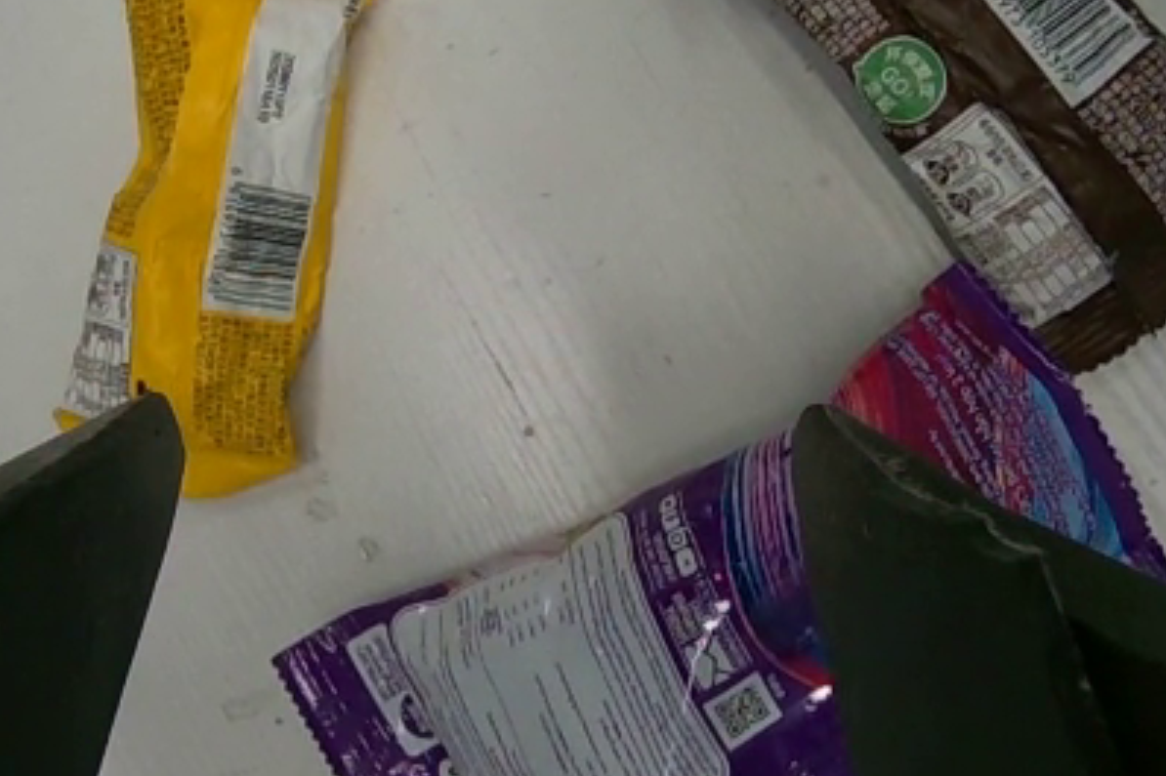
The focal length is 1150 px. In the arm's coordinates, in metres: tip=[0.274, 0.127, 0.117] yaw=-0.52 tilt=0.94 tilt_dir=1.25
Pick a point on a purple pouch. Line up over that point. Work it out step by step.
Purple pouch: pixel (578, 739)
Spot straight below the gripper: (629, 395)
Offset right in the picture ≈ -0.003 m
Offset up in the picture ≈ -0.065 m
Picture right, in the arm's axes = (cos(yaw), sin(yaw)) = (cos(-0.52), sin(-0.52)) = (0.868, -0.497)
Picture up, in the arm's axes = (-sin(yaw), cos(yaw)) = (0.497, 0.868)
Move = offset right × picture right + offset up × picture up = -0.003 × (0.868, -0.497) + (-0.065) × (0.497, 0.868) = (-0.035, -0.055) m
Goal = tip + move = (0.274, 0.127) + (-0.035, -0.055) = (0.239, 0.072) m
Length of the move = √((-0.035)² + (-0.055)²) = 0.065 m
Lined up already (within 0.02 m)? 0.065 ≥ 0.02, so no
